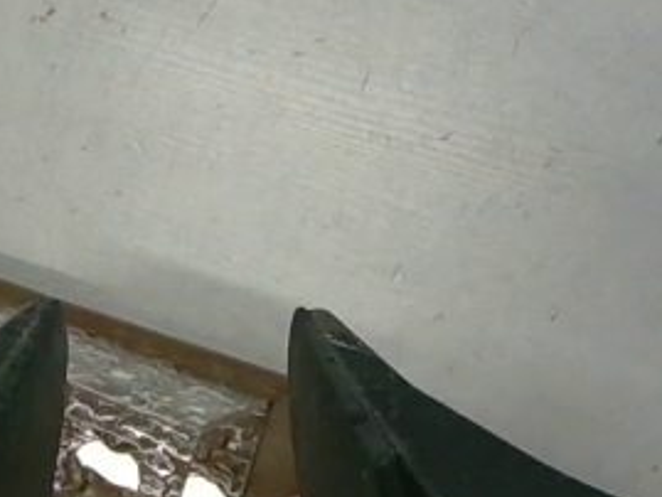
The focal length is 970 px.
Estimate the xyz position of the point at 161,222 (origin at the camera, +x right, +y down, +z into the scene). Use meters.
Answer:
(-0.066, -0.010, 0.371)

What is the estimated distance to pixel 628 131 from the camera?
344 mm

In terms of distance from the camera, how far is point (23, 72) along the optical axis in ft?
1.258

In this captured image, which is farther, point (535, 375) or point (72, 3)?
point (72, 3)

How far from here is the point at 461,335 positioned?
35.0 centimetres

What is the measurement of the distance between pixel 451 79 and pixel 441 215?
0.160ft

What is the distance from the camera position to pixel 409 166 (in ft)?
1.167

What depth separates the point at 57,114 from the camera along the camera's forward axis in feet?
1.246

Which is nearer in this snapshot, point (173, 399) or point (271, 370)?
point (173, 399)

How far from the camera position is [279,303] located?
14.22 inches

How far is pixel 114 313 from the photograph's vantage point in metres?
0.372

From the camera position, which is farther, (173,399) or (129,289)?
(129,289)

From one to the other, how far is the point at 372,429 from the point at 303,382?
0.108 ft

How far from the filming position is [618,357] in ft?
1.120

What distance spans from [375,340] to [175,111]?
115 millimetres

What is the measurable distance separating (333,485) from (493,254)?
0.251 m

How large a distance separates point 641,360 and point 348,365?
0.246 m

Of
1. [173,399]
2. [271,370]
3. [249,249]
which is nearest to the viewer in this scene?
[173,399]

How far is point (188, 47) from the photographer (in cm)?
37.2

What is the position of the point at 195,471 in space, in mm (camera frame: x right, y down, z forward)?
(-37, 60, 263)

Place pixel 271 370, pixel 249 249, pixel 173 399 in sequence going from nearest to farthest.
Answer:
1. pixel 173 399
2. pixel 271 370
3. pixel 249 249

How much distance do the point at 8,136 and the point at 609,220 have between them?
23.1cm

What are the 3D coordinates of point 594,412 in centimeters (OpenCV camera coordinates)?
(8.7, 5.4, 34.2)
